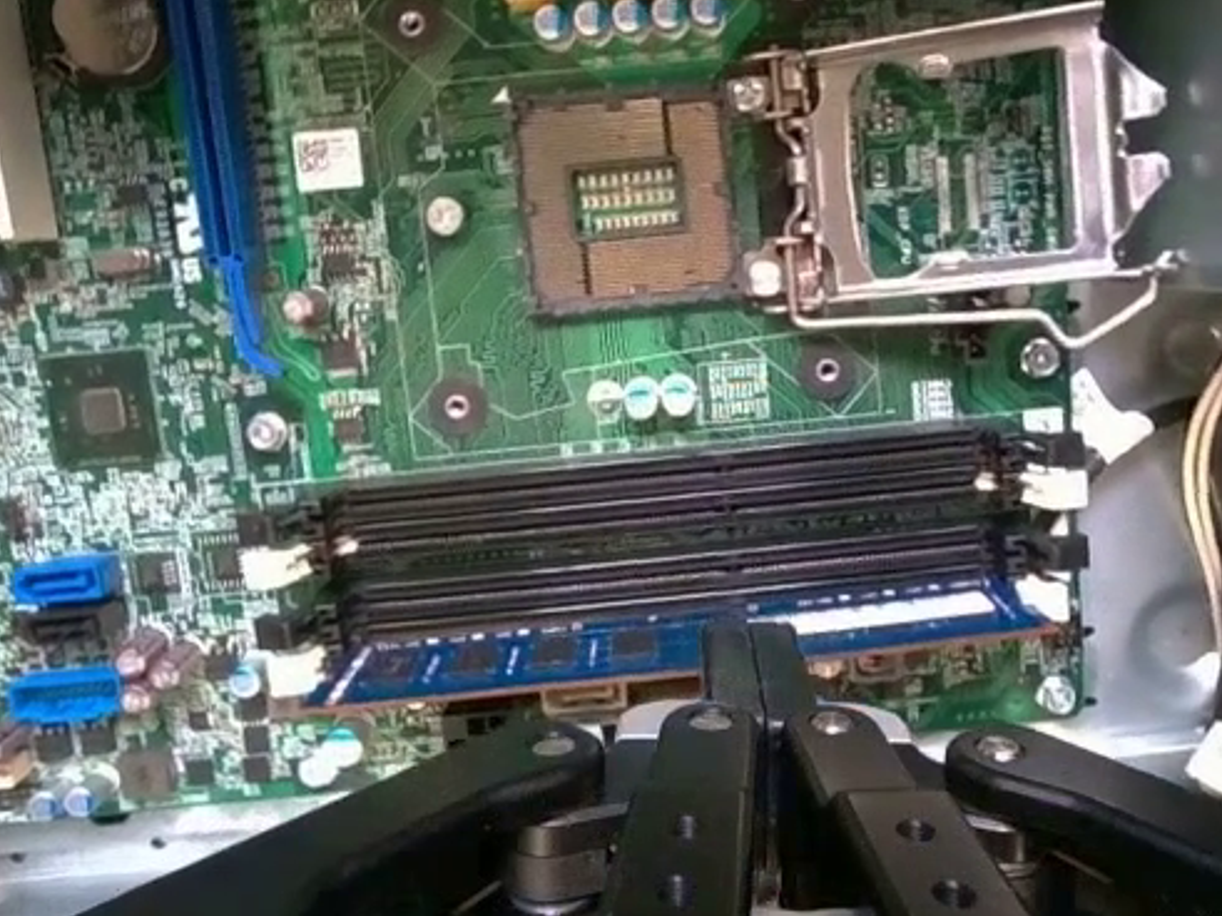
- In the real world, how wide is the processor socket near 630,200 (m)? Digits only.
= 0.040
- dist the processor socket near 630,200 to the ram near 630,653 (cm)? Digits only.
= 8.7
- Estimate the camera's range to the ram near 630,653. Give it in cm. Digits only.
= 18.5
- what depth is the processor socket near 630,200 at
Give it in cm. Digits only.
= 19.4
